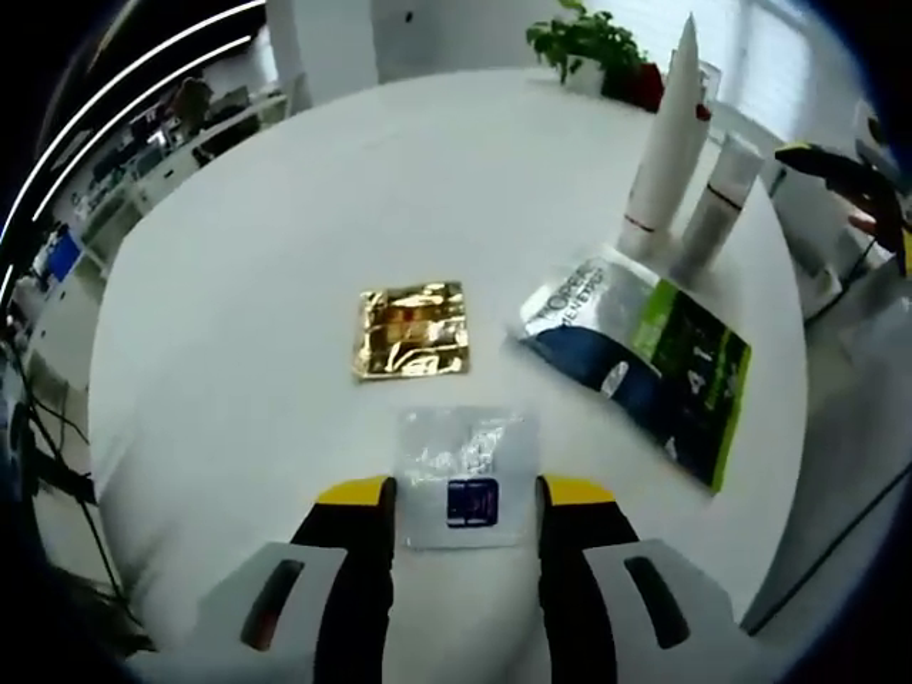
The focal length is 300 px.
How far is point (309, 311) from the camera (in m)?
0.183
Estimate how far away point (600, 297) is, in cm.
17.6
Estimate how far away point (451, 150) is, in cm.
31.5
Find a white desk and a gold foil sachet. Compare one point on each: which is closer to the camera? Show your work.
White desk: pixel (257, 257), depth ≈ 22.2 cm
Gold foil sachet: pixel (413, 329), depth ≈ 17.1 cm
Compare the depths: 17.1 < 22.2
Closer to the camera: gold foil sachet
